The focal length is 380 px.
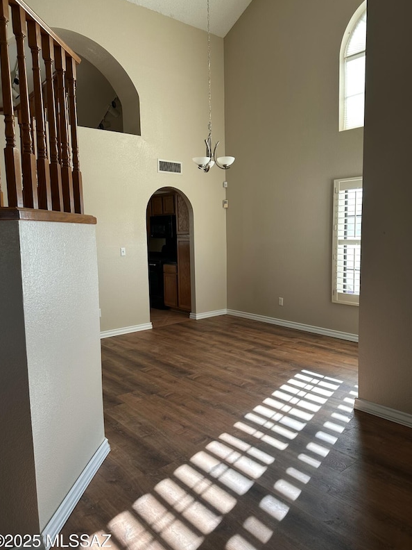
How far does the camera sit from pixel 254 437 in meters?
2.63

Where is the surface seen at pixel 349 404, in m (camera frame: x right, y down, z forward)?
(1.17, 1.06, 3.09)

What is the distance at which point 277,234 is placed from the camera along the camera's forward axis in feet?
18.5

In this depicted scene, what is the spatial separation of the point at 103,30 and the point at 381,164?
4.17m

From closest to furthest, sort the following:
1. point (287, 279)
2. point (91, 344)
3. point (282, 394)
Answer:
point (91, 344) → point (282, 394) → point (287, 279)

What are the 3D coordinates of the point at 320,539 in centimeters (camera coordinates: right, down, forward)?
(52, 121, 173)

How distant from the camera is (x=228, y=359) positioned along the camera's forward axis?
4282 mm

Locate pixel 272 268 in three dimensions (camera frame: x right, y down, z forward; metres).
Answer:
(1.02, -0.10, 5.77)

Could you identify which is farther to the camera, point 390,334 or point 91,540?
point 390,334

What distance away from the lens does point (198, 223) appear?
20.4 feet

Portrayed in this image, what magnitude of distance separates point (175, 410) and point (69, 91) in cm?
238

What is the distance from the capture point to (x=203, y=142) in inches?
243

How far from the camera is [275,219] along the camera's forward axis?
5641mm

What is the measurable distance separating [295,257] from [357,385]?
238 cm

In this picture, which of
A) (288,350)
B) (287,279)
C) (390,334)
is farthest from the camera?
(287,279)

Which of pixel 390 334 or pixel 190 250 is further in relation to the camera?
pixel 190 250

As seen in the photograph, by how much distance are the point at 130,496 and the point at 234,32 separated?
6.50m

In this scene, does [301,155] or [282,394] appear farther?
[301,155]

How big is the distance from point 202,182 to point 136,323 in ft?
8.18

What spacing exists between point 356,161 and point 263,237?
70.0 inches

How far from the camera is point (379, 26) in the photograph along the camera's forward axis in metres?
2.68

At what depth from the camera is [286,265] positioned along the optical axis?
18.2 ft

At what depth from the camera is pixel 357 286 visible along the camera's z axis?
4.72 m
